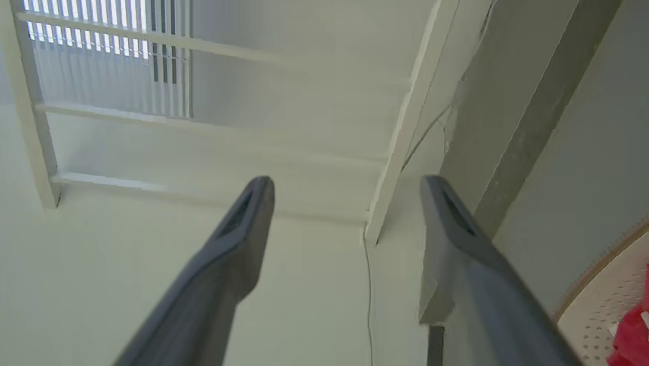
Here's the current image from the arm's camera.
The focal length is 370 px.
### Does the camera see the spot at (46,127) from a shorter distance than the spot at (626,22)? (Y/N)
N

### Does the camera see the spot at (228,87) from a shorter distance than the spot at (550,136)? (Y/N)
N

### For this image, is the spot at (301,330) less than 20 in away from the camera? (Y/N)
N

